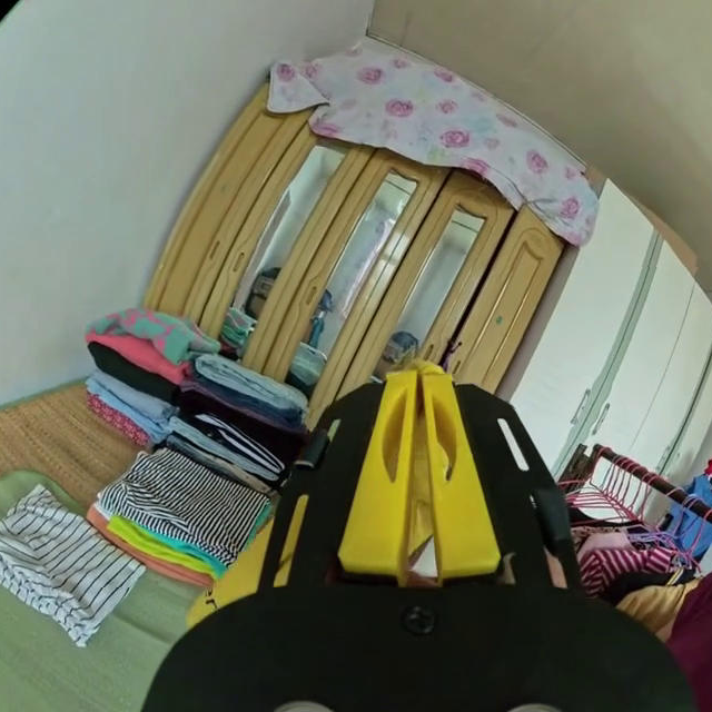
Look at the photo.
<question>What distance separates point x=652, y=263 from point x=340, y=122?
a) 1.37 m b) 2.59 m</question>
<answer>b</answer>
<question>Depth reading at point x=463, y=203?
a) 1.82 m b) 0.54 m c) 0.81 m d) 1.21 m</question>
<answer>a</answer>
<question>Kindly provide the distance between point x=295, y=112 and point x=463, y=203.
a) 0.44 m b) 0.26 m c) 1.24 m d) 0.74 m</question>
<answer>c</answer>
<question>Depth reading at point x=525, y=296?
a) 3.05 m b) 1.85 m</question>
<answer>b</answer>
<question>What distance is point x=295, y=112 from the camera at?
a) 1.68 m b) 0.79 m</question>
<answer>a</answer>
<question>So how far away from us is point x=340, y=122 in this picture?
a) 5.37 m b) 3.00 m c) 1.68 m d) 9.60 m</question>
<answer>c</answer>
